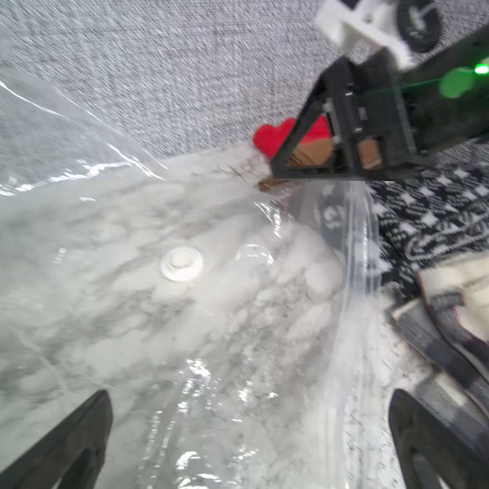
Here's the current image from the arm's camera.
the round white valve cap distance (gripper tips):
27 centimetres
